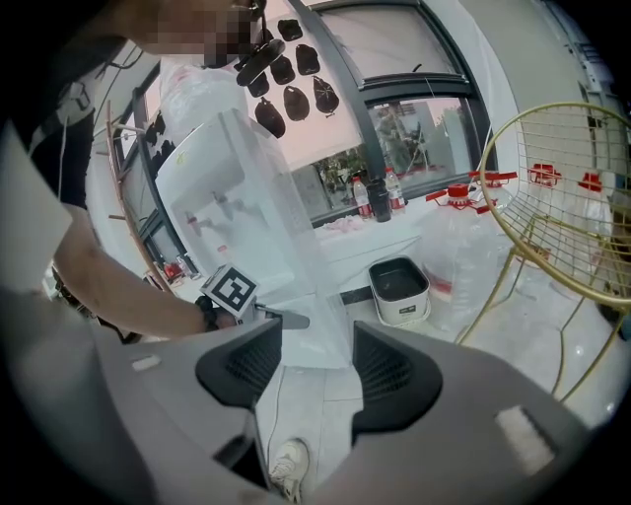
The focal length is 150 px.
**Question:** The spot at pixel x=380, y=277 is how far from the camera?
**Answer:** around 66 centimetres

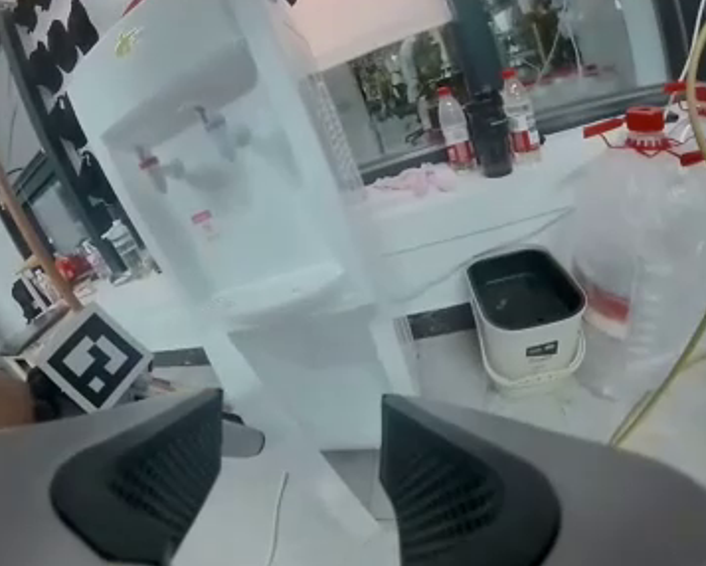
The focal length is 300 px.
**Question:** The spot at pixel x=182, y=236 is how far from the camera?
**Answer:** around 39 centimetres

